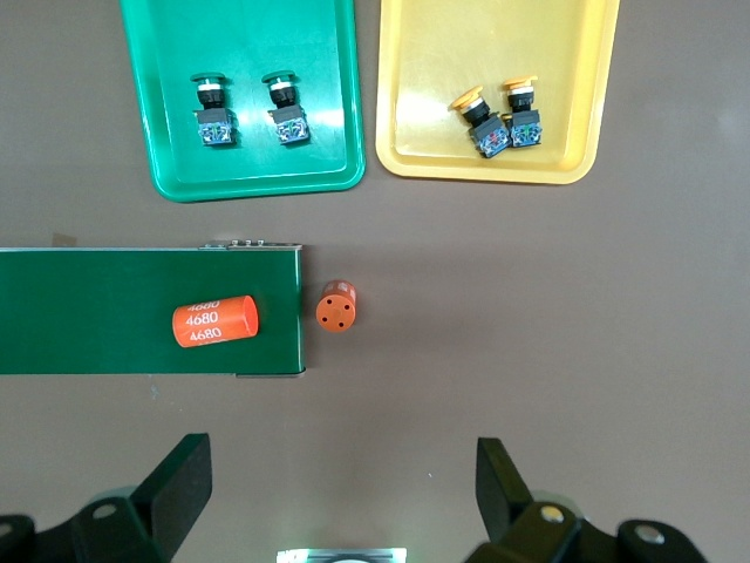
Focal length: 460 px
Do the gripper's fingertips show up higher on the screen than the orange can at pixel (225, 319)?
No.
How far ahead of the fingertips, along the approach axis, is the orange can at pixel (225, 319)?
Still 340 mm.
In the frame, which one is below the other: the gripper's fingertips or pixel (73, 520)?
Pixel (73, 520) appears below the gripper's fingertips in the frame.
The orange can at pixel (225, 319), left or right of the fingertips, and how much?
Estimate: 155 mm to the left.
